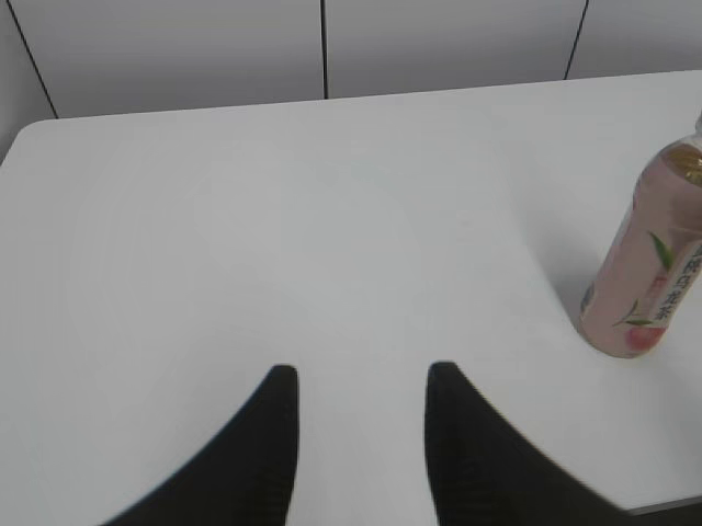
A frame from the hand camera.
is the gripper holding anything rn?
No, nothing between the fingers.
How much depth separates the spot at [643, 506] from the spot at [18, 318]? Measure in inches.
4.5 inches
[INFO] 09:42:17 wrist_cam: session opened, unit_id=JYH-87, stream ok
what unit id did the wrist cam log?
The logged unit id is JYH-87.
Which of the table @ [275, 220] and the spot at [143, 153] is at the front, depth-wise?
The table @ [275, 220]
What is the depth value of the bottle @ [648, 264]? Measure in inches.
14.3 inches
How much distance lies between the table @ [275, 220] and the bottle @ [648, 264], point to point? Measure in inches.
13.0 inches
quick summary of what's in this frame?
A mostly bare white tabletop with a pinkish bottle partly cut off at the right edge, and two dark gripper fingers at the bottom.
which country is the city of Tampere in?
Finland
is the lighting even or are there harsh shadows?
Fairly even, only soft shadows.
